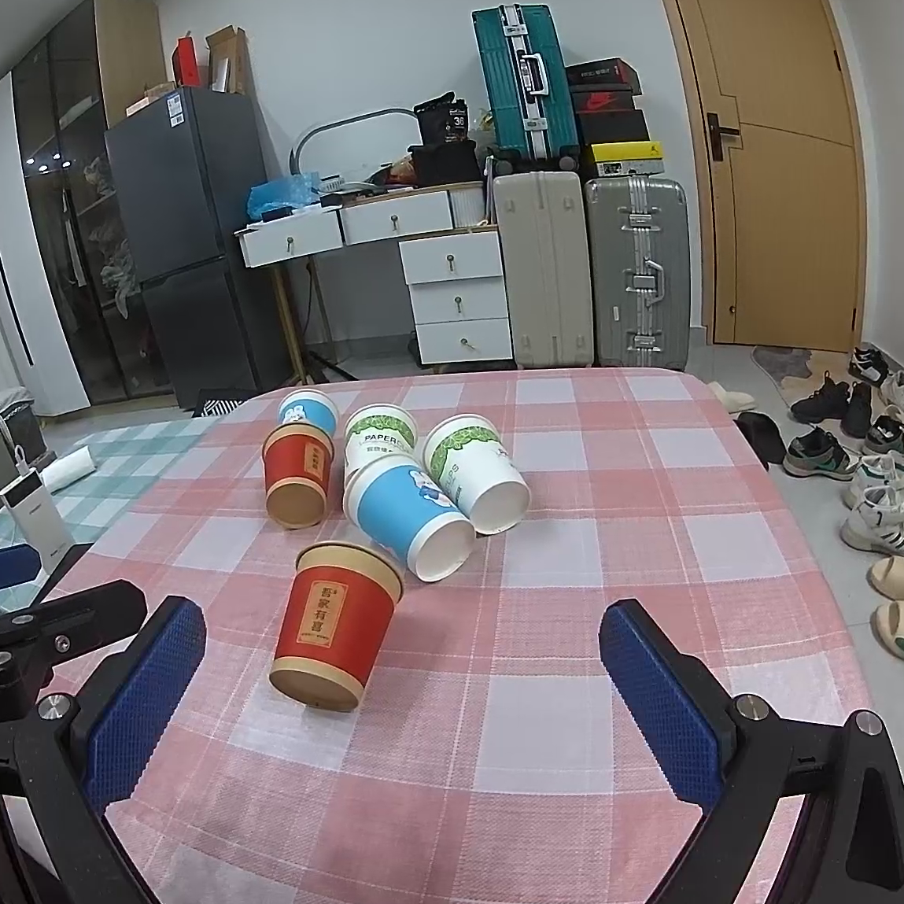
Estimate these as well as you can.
Query: Suppose a detector swapped the horizontal pixel positions of the white-and-green cup seen at (465, 458) and the red cup seen at (294, 451), with x growing rightward. Would the x-value it gives the white-and-green cup seen at (465, 458) be too small or too large?
A: too small
B: too large
Result: A
Query: Which horizontal direction in the image must a gripper holding the red cup seen at (294, 451) go to deliver it to the white-and-green cup seen at (465, 458), left or right?
A: left
B: right
Result: B
